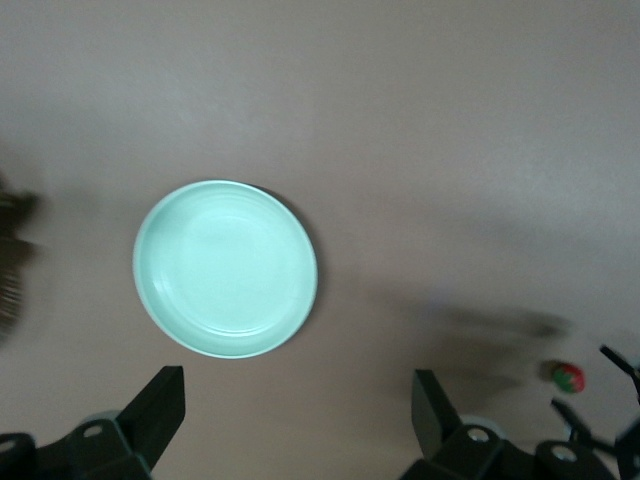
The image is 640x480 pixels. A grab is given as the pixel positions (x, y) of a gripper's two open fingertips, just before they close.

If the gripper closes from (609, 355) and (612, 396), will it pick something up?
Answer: No

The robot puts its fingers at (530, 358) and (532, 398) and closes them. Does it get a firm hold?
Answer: No

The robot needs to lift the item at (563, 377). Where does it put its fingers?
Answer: [[546, 388], [583, 359]]

